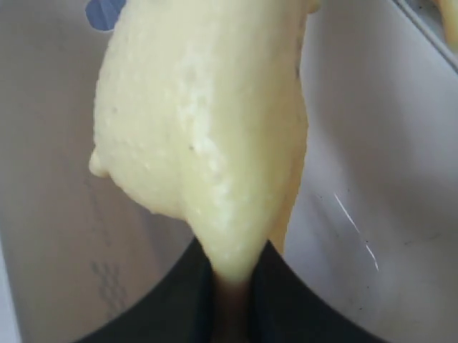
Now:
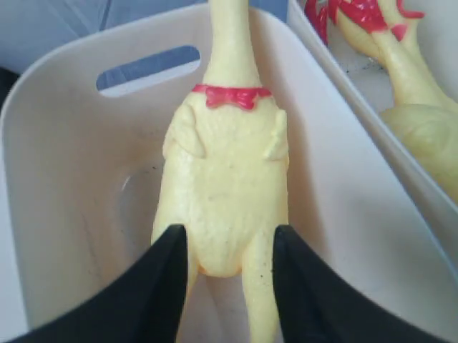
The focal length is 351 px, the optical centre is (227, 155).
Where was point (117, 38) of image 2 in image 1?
out of view
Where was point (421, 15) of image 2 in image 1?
out of view
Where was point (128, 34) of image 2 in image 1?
out of view
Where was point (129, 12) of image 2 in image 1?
out of view
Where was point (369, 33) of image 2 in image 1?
out of view
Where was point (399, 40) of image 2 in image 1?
out of view
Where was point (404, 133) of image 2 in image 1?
out of view
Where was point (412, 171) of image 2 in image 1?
out of view
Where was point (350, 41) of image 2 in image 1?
out of view
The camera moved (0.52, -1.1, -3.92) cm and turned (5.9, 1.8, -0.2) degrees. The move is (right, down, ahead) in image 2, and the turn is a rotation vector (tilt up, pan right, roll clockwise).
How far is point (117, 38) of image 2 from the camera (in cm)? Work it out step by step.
Match in image 1: out of view, so can't triangulate
Depth by eye ≈ 22.0 cm
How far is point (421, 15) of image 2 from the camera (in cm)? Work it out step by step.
Match in image 1: out of view, so can't triangulate
Depth by eye ≈ 27.6 cm
